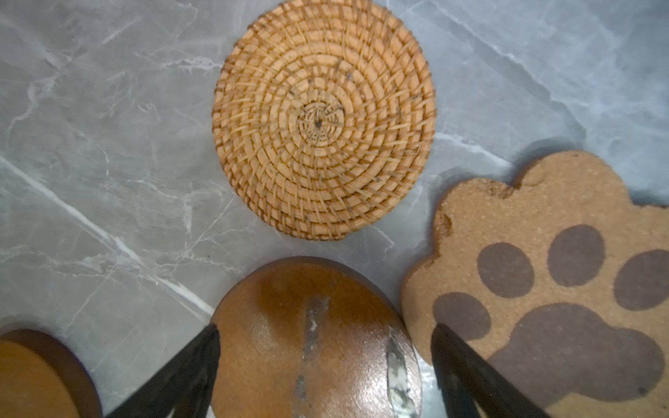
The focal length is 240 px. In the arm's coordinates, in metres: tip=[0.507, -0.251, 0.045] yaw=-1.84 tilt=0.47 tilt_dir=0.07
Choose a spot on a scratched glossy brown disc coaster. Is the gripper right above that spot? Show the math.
Scratched glossy brown disc coaster: pixel (317, 349)
Spot straight below the gripper: (329, 320)
Error right in the image: about -0.006 m
Error up in the image: about -0.014 m
Image right, in the arm's axes = (cos(yaw), sin(yaw)) = (cos(-1.84), sin(-1.84)) = (-0.266, -0.964)
Image up, in the arm's axes = (-sin(yaw), cos(yaw)) = (0.964, -0.266)
Move = error right * image right + error up * image up = -0.006 * (-0.266, -0.964) + (-0.014) * (0.964, -0.266) = (-0.012, 0.010) m
Goal = tip + move = (0.507, -0.251) + (-0.012, 0.010) = (0.495, -0.241) m
Length of the move = sqrt((-0.012)^2 + 0.010^2) = 0.016 m
Lined up (within 0.02 m)? 0.016 < 0.02, so yes
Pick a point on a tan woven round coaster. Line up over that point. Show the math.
Tan woven round coaster: pixel (324, 114)
Spot straight below the gripper: (329, 320)
Error right in the image: about -0.003 m
Error up in the image: about 0.089 m
Image right, in the arm's axes = (cos(yaw), sin(yaw)) = (cos(-1.84), sin(-1.84)) = (-0.266, -0.964)
Image up, in the arm's axes = (-sin(yaw), cos(yaw)) = (0.964, -0.266)
Move = error right * image right + error up * image up = -0.003 * (-0.266, -0.964) + 0.089 * (0.964, -0.266) = (0.087, -0.021) m
Goal = tip + move = (0.507, -0.251) + (0.087, -0.021) = (0.594, -0.272) m
Length of the move = sqrt(0.087^2 + (-0.021)^2) = 0.089 m
Lined up before moving (within 0.02 m)? 0.089 >= 0.02, so no
